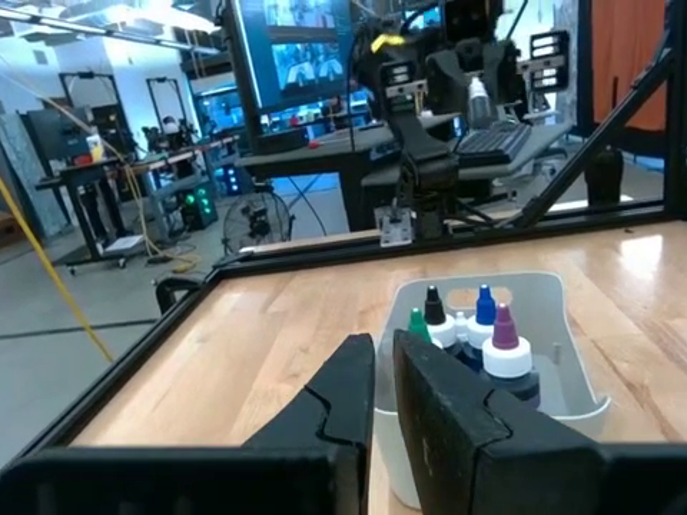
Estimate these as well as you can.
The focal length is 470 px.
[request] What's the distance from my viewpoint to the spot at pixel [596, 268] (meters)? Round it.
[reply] roughly 0.59 meters
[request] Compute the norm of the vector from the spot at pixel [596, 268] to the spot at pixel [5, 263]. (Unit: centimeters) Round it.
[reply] roughly 601 centimeters
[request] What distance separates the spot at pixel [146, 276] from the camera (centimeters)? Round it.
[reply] roughly 374 centimeters
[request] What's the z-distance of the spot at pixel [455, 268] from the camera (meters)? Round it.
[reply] roughly 0.68 meters
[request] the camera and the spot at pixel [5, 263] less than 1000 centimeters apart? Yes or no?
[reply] yes
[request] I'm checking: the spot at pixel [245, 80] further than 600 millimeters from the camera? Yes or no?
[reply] yes
